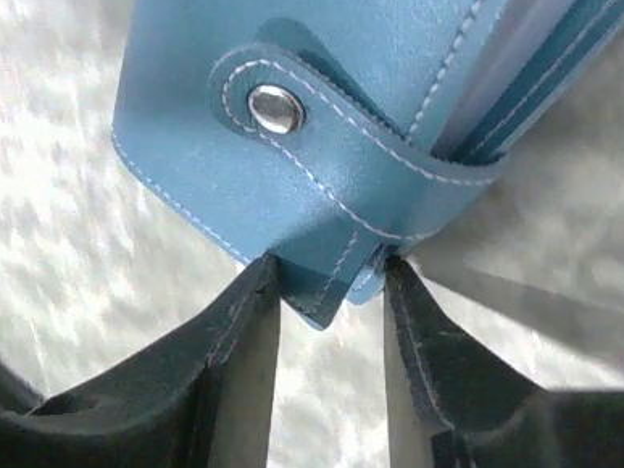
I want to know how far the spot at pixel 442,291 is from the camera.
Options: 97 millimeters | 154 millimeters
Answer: 154 millimeters
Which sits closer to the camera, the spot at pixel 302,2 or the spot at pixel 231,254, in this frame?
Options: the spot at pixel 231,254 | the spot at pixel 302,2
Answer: the spot at pixel 302,2
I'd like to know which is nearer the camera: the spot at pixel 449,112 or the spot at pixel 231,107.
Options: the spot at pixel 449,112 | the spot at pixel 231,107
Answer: the spot at pixel 449,112
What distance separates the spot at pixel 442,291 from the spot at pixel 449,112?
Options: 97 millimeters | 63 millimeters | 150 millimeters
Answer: 63 millimeters
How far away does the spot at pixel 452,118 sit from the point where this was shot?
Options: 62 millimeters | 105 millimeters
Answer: 105 millimeters
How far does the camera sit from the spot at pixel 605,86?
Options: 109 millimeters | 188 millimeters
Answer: 109 millimeters
